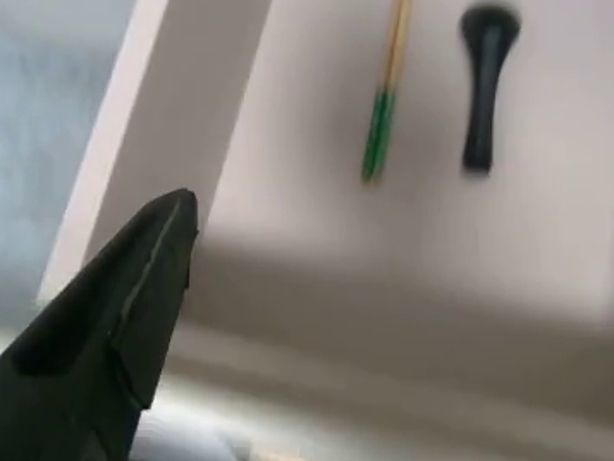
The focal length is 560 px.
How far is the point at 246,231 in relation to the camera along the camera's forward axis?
0.44m

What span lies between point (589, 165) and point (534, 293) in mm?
108

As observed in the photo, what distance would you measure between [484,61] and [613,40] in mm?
109

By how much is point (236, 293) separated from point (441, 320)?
0.500 ft

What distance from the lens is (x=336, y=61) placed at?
0.46m

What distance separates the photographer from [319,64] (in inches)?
17.99

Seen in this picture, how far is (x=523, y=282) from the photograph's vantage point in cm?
39.1

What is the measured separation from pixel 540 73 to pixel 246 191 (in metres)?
0.25

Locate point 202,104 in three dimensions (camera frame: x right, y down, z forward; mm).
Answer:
(-70, -86, 388)

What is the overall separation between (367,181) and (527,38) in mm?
176

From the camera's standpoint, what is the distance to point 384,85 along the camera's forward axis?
17.20 inches

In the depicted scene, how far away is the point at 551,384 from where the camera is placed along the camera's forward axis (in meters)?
0.38

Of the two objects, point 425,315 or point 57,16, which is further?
point 57,16

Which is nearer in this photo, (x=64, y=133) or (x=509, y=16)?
(x=509, y=16)

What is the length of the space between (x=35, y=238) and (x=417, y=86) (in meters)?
0.74

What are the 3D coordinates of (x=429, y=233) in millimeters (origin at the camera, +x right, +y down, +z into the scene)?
(91, 2, 410)

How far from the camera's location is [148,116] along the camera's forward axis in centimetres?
32.5

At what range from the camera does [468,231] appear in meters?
0.41

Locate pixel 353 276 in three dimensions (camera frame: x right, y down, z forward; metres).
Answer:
(0.035, 0.033, 0.414)

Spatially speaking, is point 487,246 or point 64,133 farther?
point 64,133

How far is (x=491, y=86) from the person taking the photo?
1.361ft
